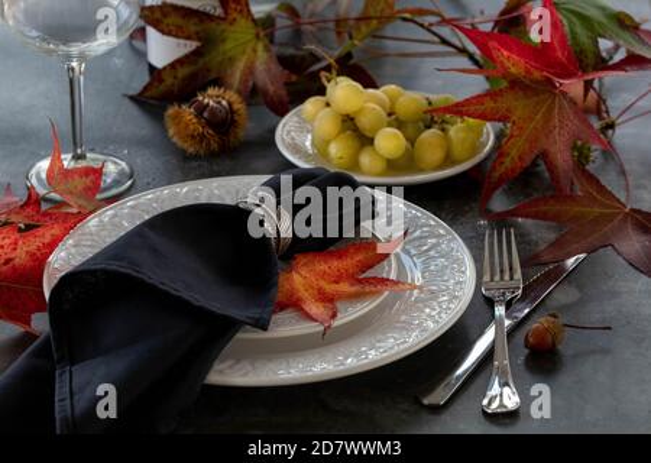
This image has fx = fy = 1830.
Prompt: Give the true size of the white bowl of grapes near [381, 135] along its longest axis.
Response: 17 centimetres

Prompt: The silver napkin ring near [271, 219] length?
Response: 5 centimetres

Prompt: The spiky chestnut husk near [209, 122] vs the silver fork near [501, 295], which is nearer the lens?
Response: The silver fork

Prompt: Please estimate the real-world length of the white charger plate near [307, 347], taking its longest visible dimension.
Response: 26 centimetres

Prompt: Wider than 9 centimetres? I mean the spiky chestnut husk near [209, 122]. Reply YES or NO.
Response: NO

